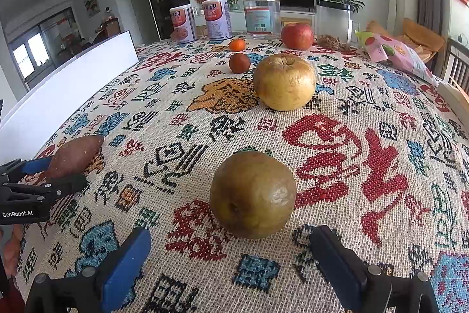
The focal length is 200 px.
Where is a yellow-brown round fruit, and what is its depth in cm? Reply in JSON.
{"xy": [252, 189], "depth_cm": 9.4}
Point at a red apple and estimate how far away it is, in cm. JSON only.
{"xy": [297, 36], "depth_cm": 30.5}
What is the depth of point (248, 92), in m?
0.23
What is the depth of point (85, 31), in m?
3.13
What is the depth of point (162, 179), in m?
0.16
